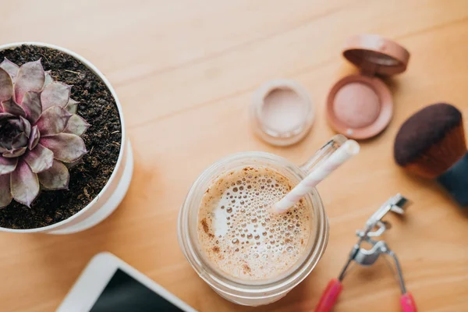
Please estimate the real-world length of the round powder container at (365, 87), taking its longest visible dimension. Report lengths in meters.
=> 0.066
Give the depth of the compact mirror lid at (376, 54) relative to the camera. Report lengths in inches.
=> 18.1
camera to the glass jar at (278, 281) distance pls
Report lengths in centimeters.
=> 40.5
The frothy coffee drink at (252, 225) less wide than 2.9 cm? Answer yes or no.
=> no
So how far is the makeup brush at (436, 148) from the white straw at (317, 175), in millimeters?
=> 118
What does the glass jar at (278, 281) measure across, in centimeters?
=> 8.2
